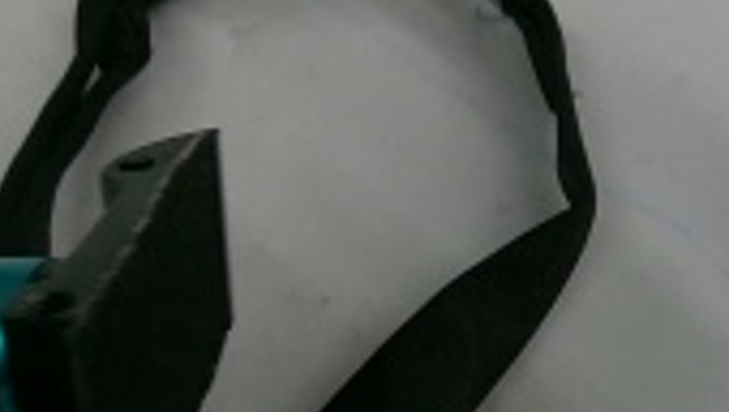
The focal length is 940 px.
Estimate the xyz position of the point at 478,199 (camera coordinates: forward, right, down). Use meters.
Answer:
(0.140, 0.017, -0.001)

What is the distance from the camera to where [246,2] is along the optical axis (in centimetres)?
15.7

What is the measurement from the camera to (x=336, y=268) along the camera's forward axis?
139 millimetres

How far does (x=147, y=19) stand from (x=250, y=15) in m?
0.017

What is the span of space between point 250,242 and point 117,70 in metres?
0.037

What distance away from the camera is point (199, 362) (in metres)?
0.093

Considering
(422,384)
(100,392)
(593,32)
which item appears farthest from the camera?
(593,32)

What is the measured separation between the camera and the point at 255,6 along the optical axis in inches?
6.17

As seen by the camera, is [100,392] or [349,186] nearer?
[100,392]

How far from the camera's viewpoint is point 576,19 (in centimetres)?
14.8

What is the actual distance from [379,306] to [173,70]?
0.174 feet

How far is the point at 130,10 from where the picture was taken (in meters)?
0.154

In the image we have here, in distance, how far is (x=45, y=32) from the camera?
0.160 meters

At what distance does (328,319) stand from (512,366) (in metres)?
0.027

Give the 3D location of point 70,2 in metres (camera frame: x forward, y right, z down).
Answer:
(0.162, -0.050, -0.035)

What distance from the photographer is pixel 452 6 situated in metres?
0.152

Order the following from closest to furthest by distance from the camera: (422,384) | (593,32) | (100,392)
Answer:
(100,392)
(422,384)
(593,32)

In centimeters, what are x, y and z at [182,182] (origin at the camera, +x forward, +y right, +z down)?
(9.1, -1.7, -0.2)

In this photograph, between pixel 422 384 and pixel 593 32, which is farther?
pixel 593 32

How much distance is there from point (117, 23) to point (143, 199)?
78 millimetres

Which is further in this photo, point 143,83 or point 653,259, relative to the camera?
point 143,83

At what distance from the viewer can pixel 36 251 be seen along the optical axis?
5.40 inches

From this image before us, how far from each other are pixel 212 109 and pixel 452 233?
0.044m
